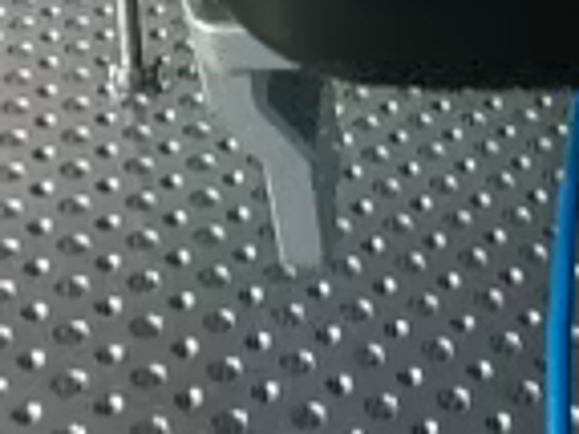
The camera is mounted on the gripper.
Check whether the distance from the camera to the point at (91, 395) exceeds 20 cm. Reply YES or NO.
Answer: YES.
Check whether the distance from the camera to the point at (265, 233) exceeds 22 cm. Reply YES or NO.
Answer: YES.
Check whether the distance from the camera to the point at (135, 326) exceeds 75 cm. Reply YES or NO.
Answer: NO.
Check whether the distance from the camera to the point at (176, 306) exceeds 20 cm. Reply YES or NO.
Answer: YES.
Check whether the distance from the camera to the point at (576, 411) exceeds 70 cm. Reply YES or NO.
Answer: NO.
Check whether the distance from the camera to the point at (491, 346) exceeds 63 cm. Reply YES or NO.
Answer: NO.
